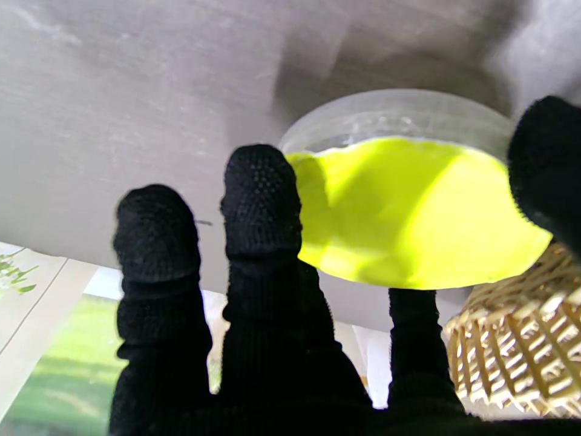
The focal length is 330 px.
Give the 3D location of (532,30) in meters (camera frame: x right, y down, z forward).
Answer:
(0.061, -0.047, 0.078)

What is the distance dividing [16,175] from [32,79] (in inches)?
4.97

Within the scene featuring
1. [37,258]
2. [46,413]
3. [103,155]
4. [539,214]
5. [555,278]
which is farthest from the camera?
[37,258]

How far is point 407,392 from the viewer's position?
11.9cm

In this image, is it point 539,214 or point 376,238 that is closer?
point 539,214

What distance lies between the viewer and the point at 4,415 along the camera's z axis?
1.201 feet

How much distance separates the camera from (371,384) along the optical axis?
441mm

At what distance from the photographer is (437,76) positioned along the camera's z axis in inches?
3.77

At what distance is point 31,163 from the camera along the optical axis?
0.21 metres

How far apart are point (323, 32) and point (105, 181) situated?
0.17m

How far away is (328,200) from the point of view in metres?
0.10

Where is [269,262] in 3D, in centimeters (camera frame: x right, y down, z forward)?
(-0.5, 1.1, 8.4)

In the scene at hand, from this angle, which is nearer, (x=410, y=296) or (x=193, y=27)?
(x=193, y=27)

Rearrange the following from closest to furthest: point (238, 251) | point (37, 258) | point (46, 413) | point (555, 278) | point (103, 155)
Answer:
point (238, 251) → point (555, 278) → point (103, 155) → point (46, 413) → point (37, 258)

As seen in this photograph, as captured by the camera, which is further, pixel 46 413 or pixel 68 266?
pixel 68 266

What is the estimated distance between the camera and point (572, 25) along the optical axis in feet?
0.25

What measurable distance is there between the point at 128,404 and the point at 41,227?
1.101 ft

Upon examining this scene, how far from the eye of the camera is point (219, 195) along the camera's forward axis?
19.4cm

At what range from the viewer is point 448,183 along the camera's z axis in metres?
0.09

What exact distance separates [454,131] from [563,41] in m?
0.04

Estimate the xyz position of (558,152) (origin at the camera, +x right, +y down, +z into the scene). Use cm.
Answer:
(4.8, -1.2, 5.6)

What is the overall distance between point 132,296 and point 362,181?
0.07 metres

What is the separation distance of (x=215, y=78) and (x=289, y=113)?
1.11 inches
